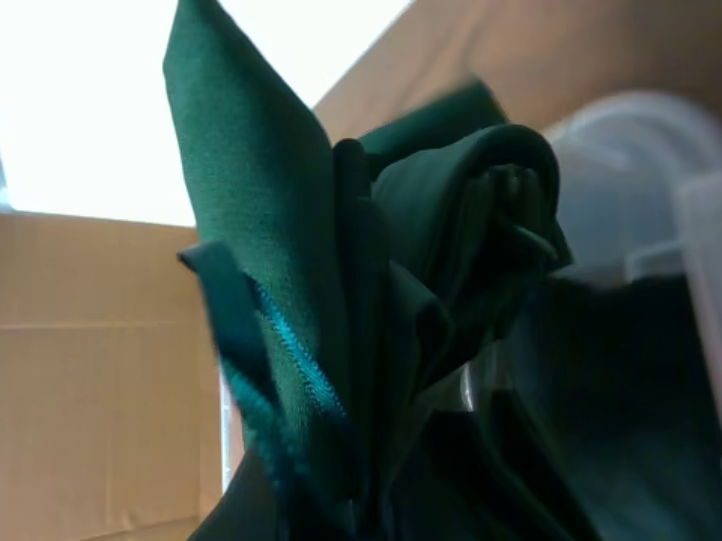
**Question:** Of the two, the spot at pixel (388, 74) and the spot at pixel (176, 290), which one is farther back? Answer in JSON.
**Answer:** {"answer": "spot at pixel (176, 290)"}

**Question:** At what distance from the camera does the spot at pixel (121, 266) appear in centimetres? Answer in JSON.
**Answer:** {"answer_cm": 101.2}

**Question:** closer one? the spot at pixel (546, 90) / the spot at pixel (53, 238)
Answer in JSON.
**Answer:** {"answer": "spot at pixel (546, 90)"}

